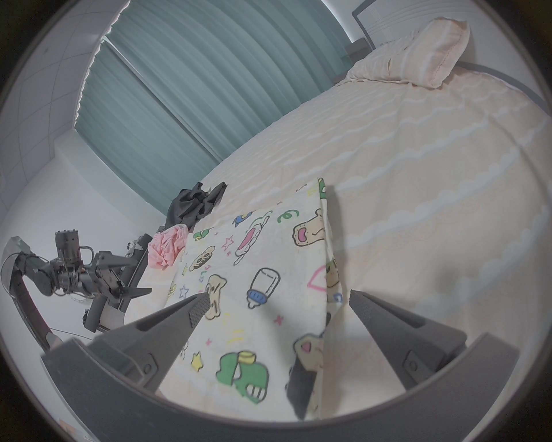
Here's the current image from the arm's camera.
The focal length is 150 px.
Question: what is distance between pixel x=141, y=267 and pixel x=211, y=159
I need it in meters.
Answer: 1.813 meters

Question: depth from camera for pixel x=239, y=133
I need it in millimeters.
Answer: 1345 millimeters

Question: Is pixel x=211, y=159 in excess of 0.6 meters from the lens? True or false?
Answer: true

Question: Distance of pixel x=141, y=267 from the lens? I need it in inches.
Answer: 64.2 inches

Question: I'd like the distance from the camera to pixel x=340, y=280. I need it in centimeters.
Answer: 11.5 centimeters

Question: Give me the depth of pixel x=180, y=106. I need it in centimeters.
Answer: 110.3 centimeters

